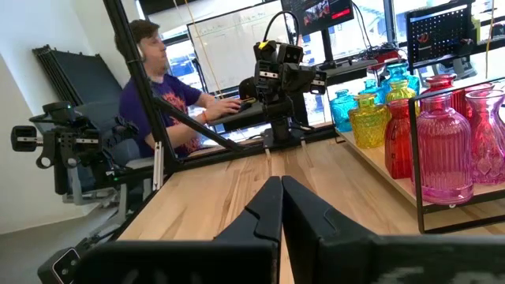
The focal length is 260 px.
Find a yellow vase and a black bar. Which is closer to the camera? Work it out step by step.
Yellow vase: at (368, 115), depth ≈ 49.1 cm
Black bar: at (162, 103), depth ≈ 74.6 cm
Compare the depths: 49.1 < 74.6
Answer: yellow vase
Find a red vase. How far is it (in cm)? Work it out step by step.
Position in the image: (398, 155)
Edge pixels: (395, 100), (399, 178)
Size in pixels = sqrt((399 - 395)^2 + (178 - 100)^2) = 78 px
True size ≈ 11.6 cm
Distance = focal length * true size / size in pixels = 260 * 11.6 / 78 = 38.7 cm
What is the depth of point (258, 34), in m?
3.200
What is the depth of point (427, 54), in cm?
203.9
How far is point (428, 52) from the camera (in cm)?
203.2
